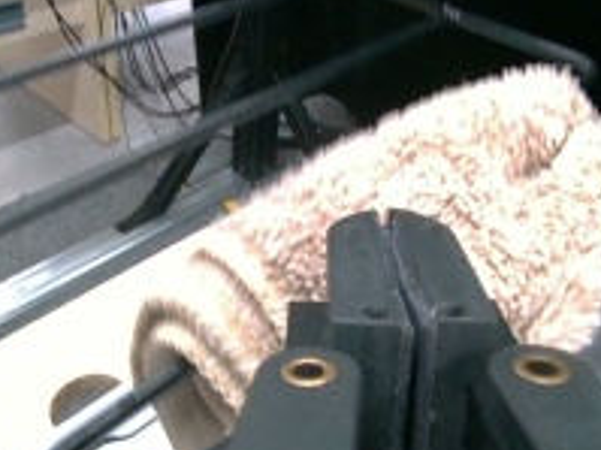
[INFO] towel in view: Yes.
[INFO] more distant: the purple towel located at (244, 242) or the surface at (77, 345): Not in frame.
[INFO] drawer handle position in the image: Not visible.
